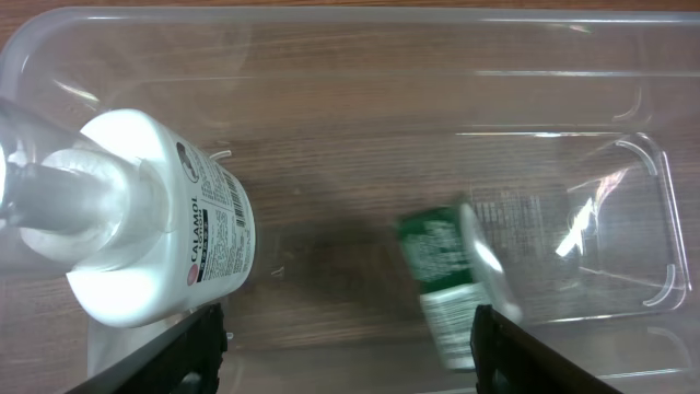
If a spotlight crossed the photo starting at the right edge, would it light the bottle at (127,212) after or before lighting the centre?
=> after
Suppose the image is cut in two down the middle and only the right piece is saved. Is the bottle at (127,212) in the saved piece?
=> no
